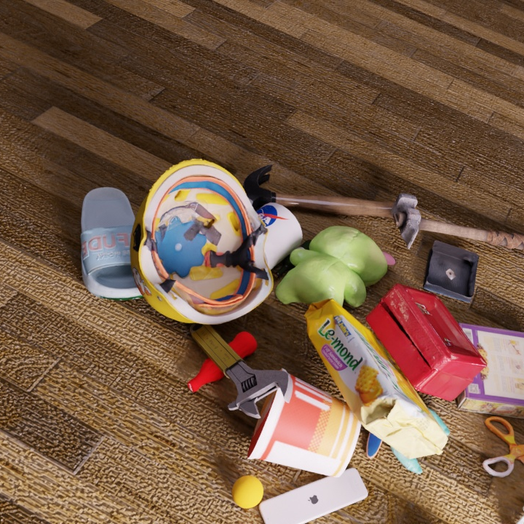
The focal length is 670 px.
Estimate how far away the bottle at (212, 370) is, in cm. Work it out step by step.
Edge pixels: (188, 389), (254, 337)
True span ≈ 12.3 cm
Apparent span = √((254 − 188)² + (389 − 337)²) = 84 px
Depth = focal length × true span ÷ apparent span = 670 × 12.3 ÷ 84 = 98.1 cm
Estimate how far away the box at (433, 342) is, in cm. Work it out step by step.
Edge pixels: (388, 291), (463, 390)
True span ≈ 18.8 cm
Apparent span = √((463 − 388)² + (390 − 291)²) = 124 px
Depth = focal length × true span ÷ apparent span = 670 × 18.8 ÷ 124 = 101.6 cm
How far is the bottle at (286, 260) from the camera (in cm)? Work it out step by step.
Edge pixels: (272, 275), (310, 241)
True span ≈ 8.6 cm
Apparent span = √((310 − 272)² + (275 − 241)²) = 51 px
Depth = focal length × true span ÷ apparent span = 670 × 8.6 ÷ 51 = 113.0 cm
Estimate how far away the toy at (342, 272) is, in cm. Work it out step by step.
Edge pixels: (290, 262), (394, 262)
True span ≈ 17.4 cm
Apparent span = 394 − 290 = 104 px
Depth = focal length × true span ÷ apparent span = 670 × 17.4 ÷ 104 = 112.1 cm
